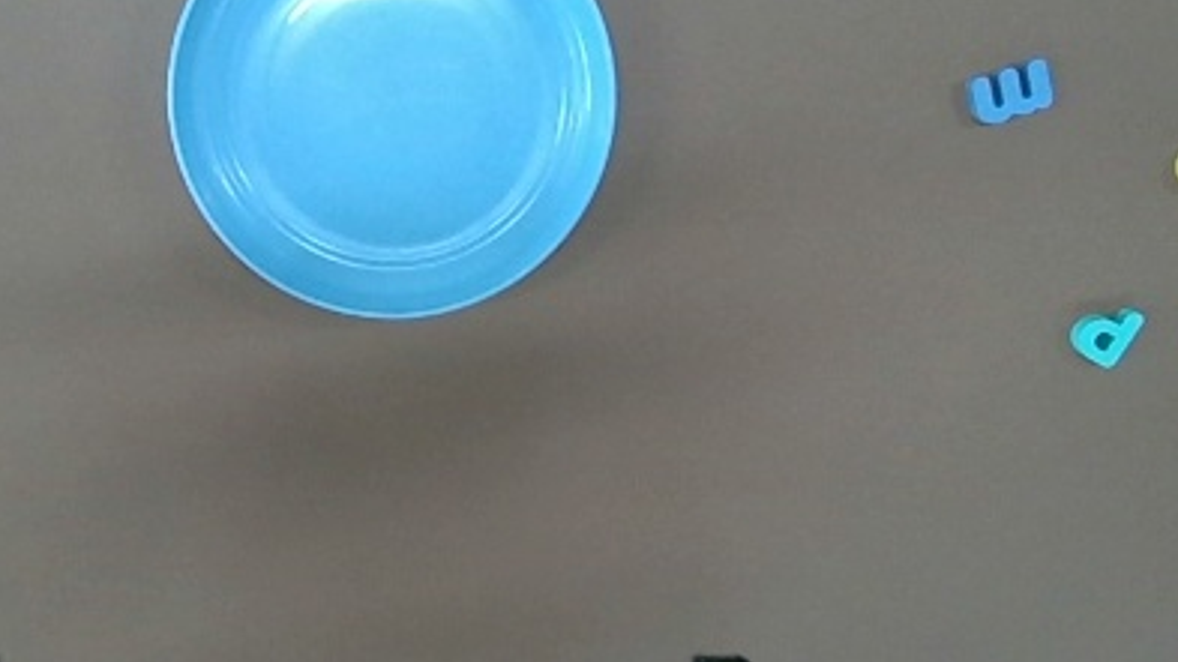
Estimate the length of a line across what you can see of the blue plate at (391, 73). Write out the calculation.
Actual size ≈ 19.6 cm
Edges: (169, 94), (612, 94)
Apparent size = 612 - 169 = 443 px
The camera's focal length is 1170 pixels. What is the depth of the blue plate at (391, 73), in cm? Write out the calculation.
Depth = focal length · actual size / apparent size = 1170 · 19.6 / 443 = 51.8 cm
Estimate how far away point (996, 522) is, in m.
0.595
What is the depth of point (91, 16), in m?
0.524
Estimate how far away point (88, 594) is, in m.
0.583
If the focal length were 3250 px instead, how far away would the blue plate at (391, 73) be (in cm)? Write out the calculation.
Depth = focal length · actual size / apparent size = 3250 · 19.6 / 443 = 143.8 cm
